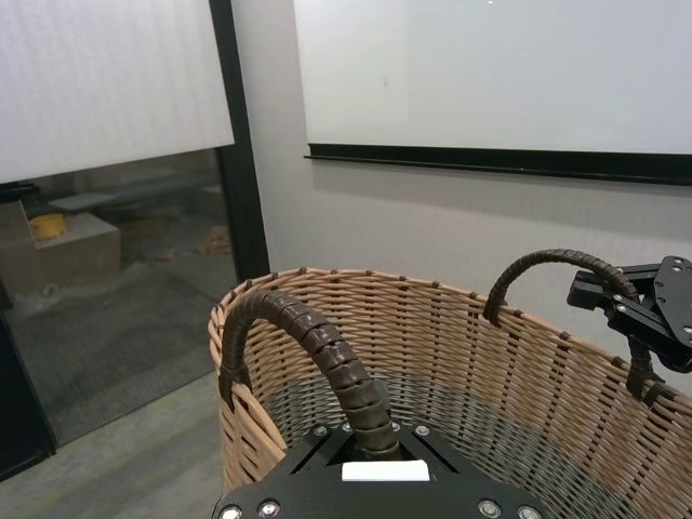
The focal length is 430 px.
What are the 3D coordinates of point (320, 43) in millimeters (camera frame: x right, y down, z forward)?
(-66, -706, 1355)

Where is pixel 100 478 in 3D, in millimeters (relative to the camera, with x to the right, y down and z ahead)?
(-845, 752, 1472)

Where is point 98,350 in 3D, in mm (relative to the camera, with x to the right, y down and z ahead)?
(-953, 343, 1658)

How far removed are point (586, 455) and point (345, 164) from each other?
122.4cm

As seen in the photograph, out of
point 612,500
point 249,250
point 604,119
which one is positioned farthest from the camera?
point 249,250

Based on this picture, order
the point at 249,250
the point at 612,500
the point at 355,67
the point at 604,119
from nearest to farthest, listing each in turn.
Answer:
the point at 612,500 → the point at 604,119 → the point at 355,67 → the point at 249,250

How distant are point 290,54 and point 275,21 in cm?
13.3

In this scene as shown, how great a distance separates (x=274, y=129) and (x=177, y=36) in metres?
0.469

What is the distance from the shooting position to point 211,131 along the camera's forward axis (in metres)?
1.721

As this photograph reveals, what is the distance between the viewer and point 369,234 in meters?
1.477

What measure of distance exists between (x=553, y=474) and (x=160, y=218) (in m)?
1.653

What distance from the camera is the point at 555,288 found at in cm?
106.6

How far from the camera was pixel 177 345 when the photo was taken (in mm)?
1884

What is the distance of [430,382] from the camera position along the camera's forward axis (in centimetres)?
45.6

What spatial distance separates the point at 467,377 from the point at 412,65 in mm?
957

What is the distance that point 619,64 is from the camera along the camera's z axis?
0.796 meters

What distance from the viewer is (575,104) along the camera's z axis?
34.79 inches

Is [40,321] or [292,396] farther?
[40,321]

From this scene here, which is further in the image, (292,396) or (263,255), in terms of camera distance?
(263,255)

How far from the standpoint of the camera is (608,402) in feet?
1.104

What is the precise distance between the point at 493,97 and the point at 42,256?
4.964 feet

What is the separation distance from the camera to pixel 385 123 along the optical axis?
4.148 feet
